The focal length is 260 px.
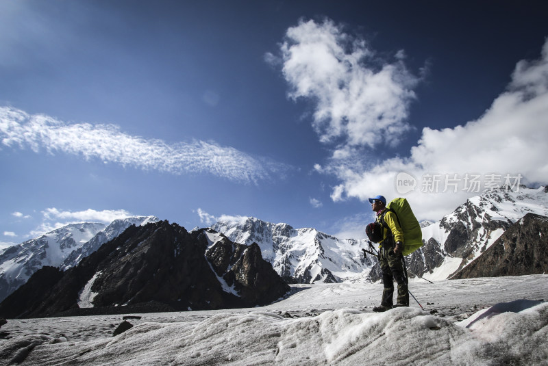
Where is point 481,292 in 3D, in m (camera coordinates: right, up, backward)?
(21.36, -11.26, -26.28)

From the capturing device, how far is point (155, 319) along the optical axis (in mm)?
25984

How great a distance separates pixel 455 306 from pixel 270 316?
11.4 m

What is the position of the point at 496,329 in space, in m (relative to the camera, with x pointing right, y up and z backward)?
(2.30, -1.51, -2.64)

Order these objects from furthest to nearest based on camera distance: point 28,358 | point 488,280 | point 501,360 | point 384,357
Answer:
1. point 488,280
2. point 28,358
3. point 384,357
4. point 501,360

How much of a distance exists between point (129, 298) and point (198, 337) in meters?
86.1

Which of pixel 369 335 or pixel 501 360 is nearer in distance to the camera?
pixel 501 360

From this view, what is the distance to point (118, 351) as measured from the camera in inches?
181

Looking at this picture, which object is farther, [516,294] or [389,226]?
[516,294]

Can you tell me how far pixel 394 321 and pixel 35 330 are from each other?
21096 mm

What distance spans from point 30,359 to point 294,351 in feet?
16.7

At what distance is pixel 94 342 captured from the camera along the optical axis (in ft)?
17.2

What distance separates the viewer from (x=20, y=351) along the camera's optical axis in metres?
4.93

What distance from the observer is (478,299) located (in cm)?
1731

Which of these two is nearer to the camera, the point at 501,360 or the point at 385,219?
the point at 501,360

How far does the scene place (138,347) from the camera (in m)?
4.60

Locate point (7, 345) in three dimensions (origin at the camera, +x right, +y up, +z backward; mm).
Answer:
(-5240, -3188, -5023)

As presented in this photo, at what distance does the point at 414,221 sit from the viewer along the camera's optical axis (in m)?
5.75

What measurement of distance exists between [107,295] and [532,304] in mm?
90779

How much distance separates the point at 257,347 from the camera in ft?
12.8

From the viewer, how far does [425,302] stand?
65.3ft

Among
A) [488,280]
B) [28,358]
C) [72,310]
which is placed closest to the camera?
[28,358]

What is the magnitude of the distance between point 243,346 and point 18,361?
14.2 ft
